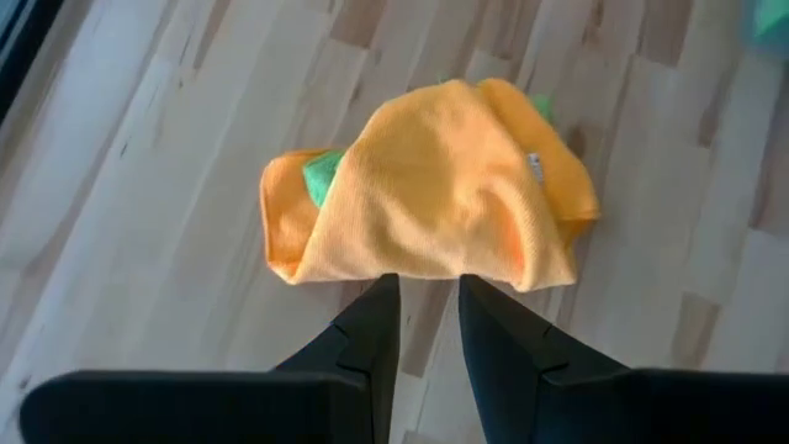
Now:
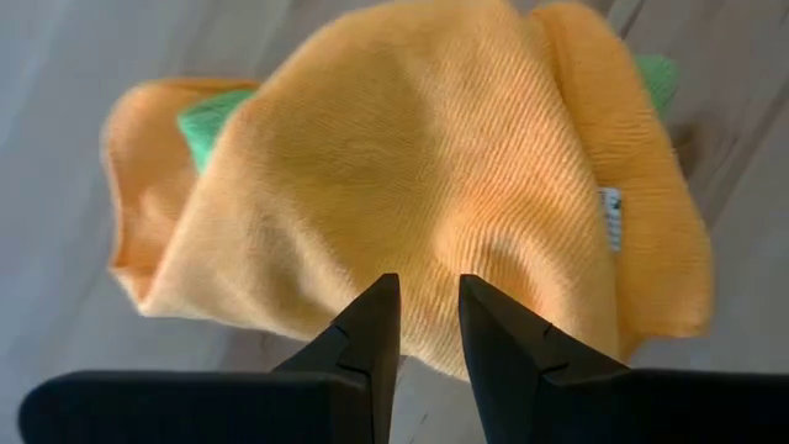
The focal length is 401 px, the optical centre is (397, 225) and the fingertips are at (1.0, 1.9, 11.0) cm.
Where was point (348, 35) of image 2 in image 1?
[393, 107]
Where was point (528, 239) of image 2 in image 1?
[500, 183]
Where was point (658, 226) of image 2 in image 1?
[558, 166]
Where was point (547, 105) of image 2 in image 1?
[493, 123]
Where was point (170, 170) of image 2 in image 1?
[295, 203]
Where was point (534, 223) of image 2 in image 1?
[501, 175]
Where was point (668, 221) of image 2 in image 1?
[562, 163]
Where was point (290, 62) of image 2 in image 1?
[367, 125]
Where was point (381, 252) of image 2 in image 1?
[429, 206]
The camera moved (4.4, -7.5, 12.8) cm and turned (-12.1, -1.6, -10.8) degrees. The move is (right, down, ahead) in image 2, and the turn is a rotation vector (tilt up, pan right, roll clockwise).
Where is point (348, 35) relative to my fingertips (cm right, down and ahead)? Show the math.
In image 1: (393, 107)
Lens distortion: small
With the camera's turn undone = (393, 107) rotated by (12.1, 1.6, 10.8) degrees = (437, 10)
Parallax in x = 437 - 348 = 89 px
Pixels from centre = 437 - 397 = 40 px
Depth = (focal length · move right - pixels from centre · move ahead) / parallax = (401 · 4.4 - 40 · 12.8) / 89 = (1764.4 - 512) / 89 = 1252.4 / 89 = 14.1 cm
Right of the camera = (x - centre x) · depth / focal length = (348 - 397) · 14.1 / 401 = -1.7 cm
Down from the camera = (y - centre y) · depth / focal length = (35 - 225) · 14.1 / 401 = -6.7 cm
From the fingertips = (right, down, depth) - fingertips = (-1.7, -6.7, 14.1) - (1.0, 1.9, 11.0) = (-2.7, -8.6, 3.1) cm
Between the fingers? no
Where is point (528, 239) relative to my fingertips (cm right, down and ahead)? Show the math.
In image 1: (500, 183)
Lens distortion: small
With the camera's turn undone = (500, 183) rotated by (12.1, 1.6, 10.8) degrees = (531, 117)
Parallax in y = 117 - 239 = -122 px
Pixels from centre = 117 - 225 = -108 px
Depth = (focal length · move down - pixels from centre · move ahead) / parallax = (401 · (-7.5) - (-108) · 12.8) / (-122) = (-3007.5 - (-1382.4)) / (-122) = -1625.1 / (-122) = 13.3 cm
Right of the camera = (x - centre x) · depth / focal length = (528 - 397) · 13.3 / 401 = 4.3 cm
Down from the camera = (y - centre y) · depth / focal length = (239 - 225) · 13.3 / 401 = 0.5 cm
From the fingertips = (right, down, depth) - fingertips = (4.3, 0.5, 13.3) - (1.0, 1.9, 11.0) = (3.3, -1.4, 2.3) cm
Between the fingers? no
